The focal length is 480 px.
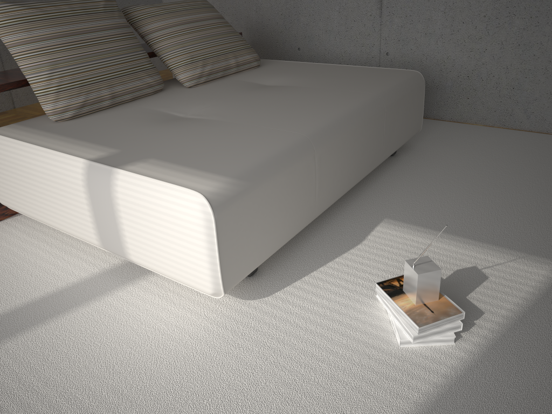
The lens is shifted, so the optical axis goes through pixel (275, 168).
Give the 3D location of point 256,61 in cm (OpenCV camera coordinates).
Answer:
(-14, -79, 350)

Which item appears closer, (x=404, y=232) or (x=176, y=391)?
(x=176, y=391)

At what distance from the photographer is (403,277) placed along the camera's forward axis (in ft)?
5.91

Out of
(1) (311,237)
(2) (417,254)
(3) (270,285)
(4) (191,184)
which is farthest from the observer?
(1) (311,237)

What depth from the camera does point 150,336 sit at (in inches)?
67.9

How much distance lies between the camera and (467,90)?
3647 millimetres

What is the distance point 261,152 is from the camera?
1927 millimetres

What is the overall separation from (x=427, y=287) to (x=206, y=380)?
31.4 inches

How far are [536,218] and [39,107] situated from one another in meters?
4.64

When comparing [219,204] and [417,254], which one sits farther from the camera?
[417,254]

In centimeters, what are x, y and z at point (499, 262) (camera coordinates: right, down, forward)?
(95, 40, 202)

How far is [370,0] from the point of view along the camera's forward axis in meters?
3.83

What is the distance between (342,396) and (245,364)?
1.10 ft

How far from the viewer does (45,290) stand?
6.60 ft

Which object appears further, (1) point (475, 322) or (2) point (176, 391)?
(1) point (475, 322)

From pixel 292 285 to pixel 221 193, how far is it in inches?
22.0

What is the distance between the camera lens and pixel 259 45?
461 centimetres

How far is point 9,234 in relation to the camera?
8.11 feet

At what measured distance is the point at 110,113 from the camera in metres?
2.59

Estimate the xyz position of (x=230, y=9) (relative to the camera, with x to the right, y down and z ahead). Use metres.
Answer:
(-0.44, -1.56, 4.65)

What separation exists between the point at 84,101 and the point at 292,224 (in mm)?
1326

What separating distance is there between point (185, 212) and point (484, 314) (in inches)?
44.9

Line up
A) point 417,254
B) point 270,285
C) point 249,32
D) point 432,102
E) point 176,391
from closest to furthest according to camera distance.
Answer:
1. point 176,391
2. point 270,285
3. point 417,254
4. point 432,102
5. point 249,32
